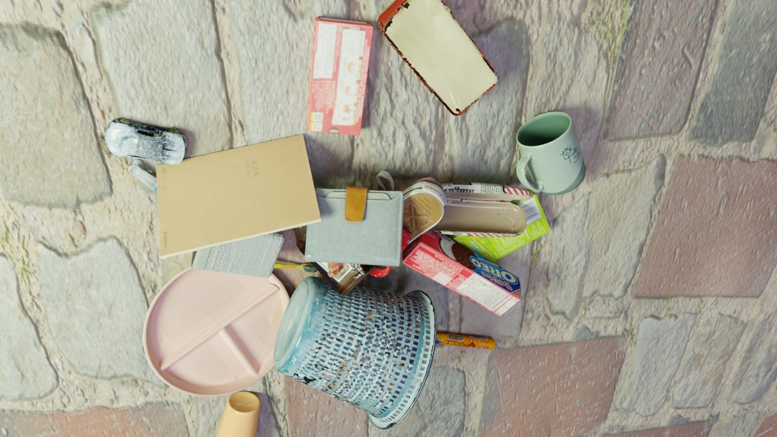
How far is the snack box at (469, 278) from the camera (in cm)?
91.4
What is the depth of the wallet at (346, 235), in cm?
75.6
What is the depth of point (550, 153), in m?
0.81
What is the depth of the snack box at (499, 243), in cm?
93.8
